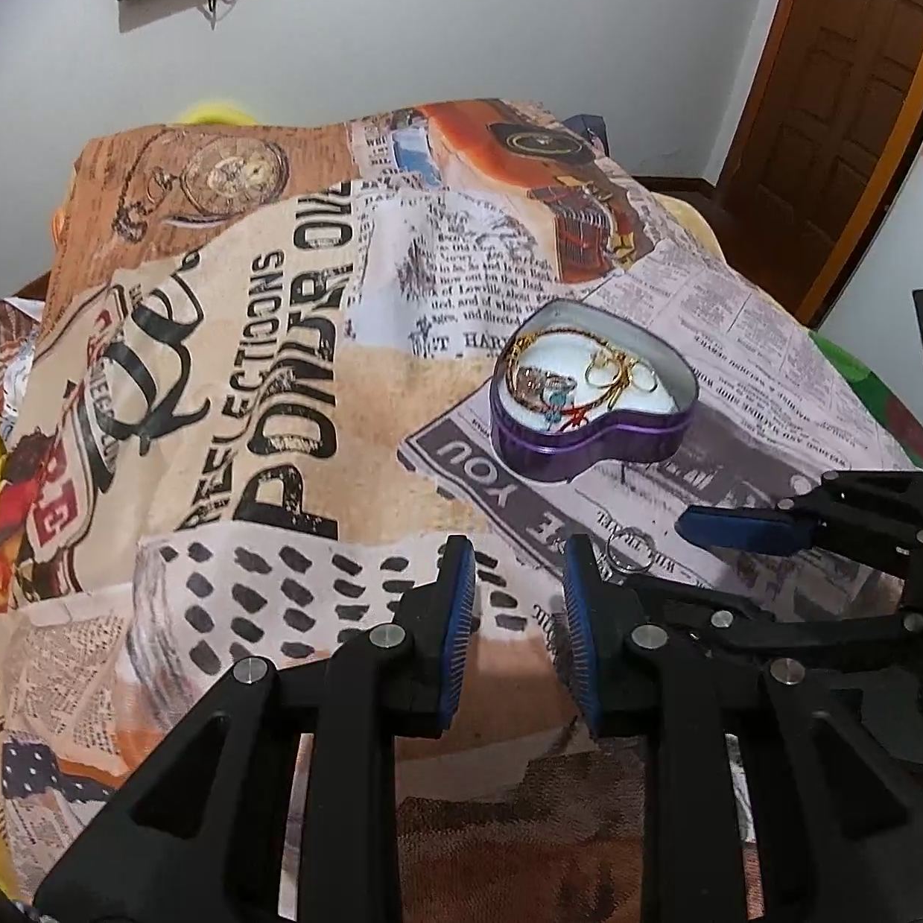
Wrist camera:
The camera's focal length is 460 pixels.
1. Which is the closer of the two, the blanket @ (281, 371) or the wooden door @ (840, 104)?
The blanket.
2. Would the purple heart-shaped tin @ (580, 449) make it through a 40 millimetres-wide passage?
No.
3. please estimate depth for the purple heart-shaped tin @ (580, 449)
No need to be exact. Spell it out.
Two hundred three millimetres.
